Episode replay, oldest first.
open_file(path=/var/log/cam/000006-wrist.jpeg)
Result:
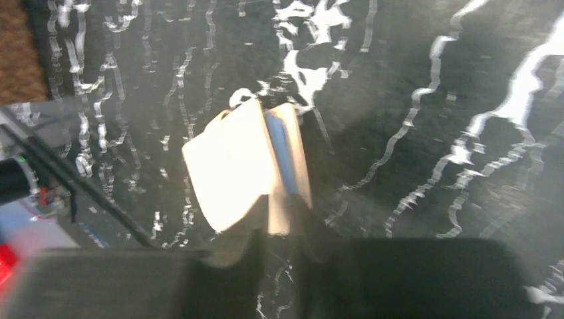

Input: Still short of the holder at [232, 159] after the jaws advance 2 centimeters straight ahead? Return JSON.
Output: {"result": true}
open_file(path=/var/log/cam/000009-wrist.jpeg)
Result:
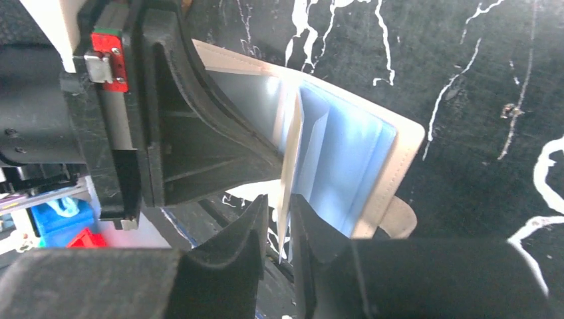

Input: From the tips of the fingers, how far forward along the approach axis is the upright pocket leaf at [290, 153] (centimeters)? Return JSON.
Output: {"result_cm": 3.4}
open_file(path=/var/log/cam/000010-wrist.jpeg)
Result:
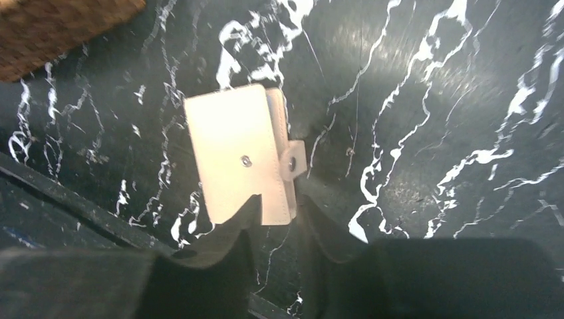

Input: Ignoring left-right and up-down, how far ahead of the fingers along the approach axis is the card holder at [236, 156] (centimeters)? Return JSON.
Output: {"result_cm": 6.0}
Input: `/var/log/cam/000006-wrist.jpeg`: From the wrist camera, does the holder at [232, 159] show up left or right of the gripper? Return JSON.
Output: {"result": "left"}
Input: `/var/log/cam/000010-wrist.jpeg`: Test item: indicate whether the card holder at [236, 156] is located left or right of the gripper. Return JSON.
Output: {"result": "left"}
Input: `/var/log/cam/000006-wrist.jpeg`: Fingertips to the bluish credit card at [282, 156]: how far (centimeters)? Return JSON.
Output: {"result_cm": 2.5}
